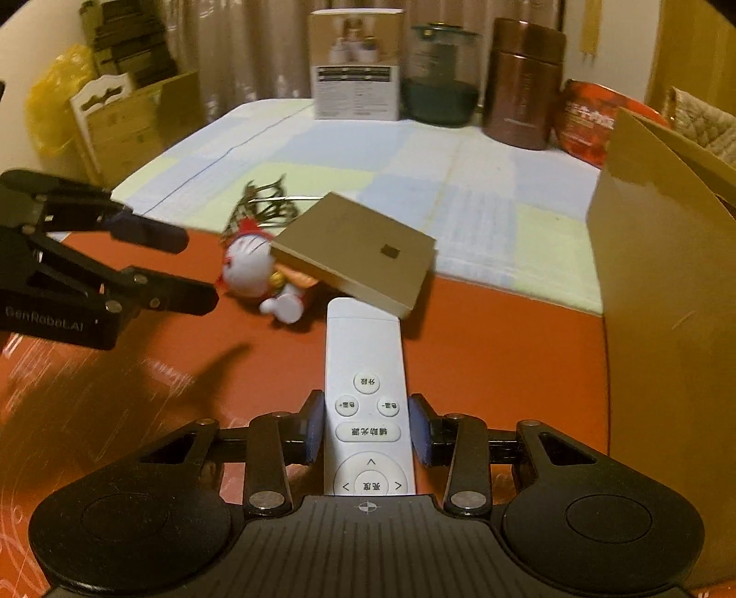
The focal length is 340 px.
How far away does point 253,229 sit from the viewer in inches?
8.10

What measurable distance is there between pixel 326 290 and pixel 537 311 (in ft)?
0.463

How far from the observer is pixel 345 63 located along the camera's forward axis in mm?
399

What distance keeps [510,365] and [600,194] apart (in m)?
0.201

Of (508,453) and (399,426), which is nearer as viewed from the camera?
(508,453)

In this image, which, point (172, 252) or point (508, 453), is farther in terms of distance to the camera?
point (172, 252)

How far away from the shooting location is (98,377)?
6.97 inches

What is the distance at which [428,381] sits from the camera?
18.0 centimetres

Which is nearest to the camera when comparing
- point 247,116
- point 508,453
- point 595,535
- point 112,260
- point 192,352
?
point 595,535

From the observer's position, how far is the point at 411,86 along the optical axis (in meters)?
0.423

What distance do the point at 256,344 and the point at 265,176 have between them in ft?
0.749

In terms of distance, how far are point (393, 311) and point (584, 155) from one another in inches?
17.67

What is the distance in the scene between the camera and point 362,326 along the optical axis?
0.165 meters

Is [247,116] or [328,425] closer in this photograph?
[328,425]

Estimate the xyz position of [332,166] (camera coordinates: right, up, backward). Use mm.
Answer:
(-36, 169, -354)

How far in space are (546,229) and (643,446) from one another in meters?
0.220

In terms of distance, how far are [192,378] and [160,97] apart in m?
1.056

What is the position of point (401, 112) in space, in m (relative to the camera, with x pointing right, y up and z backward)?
(0.057, 0.325, -0.471)

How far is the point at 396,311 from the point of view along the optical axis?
0.184 meters

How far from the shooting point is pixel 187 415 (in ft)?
0.539

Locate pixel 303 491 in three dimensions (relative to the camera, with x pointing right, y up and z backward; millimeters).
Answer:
(-25, -69, -126)

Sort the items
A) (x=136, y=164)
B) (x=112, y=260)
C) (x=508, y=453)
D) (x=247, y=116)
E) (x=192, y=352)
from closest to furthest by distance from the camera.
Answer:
(x=508, y=453) → (x=192, y=352) → (x=112, y=260) → (x=247, y=116) → (x=136, y=164)

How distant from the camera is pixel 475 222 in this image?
10.98 inches
